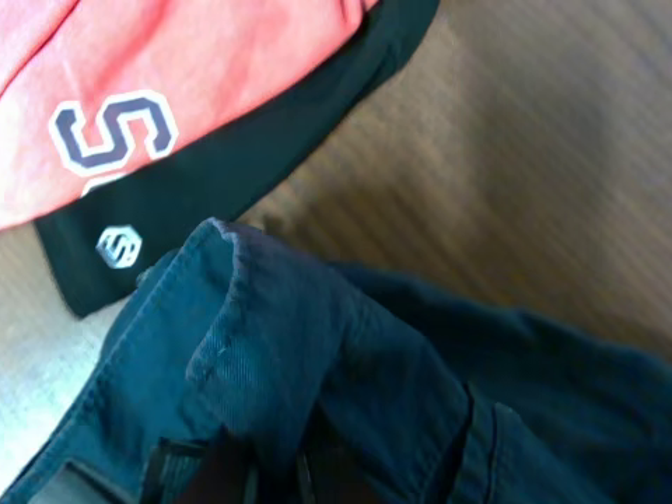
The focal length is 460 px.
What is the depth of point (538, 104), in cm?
20.9
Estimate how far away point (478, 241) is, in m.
0.20
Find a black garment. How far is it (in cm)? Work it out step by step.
Location: (206, 182)
Opposite edges: (55, 274), (419, 43)
Span in pixels = √((419 − 55)² + (274 − 43)²) = 431 px
Real span ≈ 19.5 cm
Distance from the camera = focal length × real span / span in pixels = 460 × 19.5 / 431 = 20.8 cm
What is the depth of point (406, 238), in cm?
20.5
